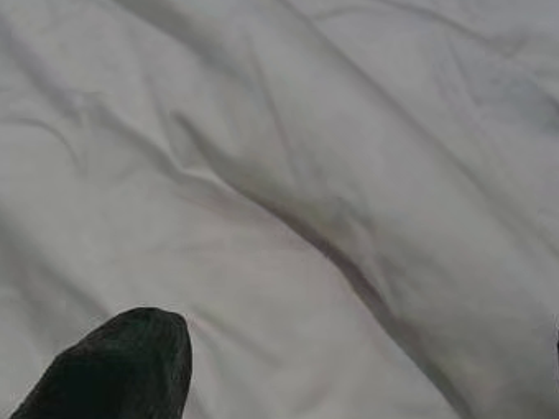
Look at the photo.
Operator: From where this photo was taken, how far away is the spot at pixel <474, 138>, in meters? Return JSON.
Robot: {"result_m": 0.299}
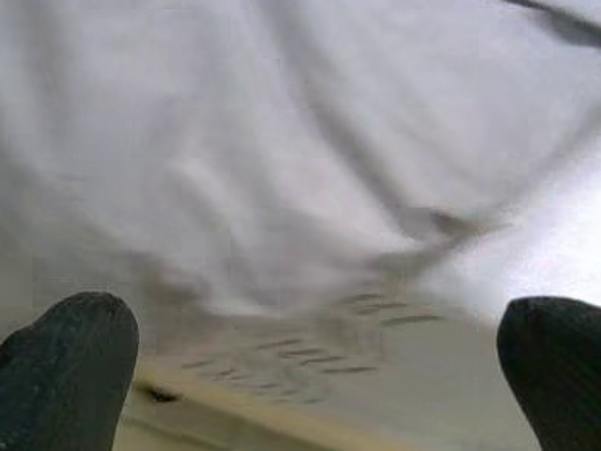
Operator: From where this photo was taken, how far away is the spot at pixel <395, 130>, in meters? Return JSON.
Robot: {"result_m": 0.276}
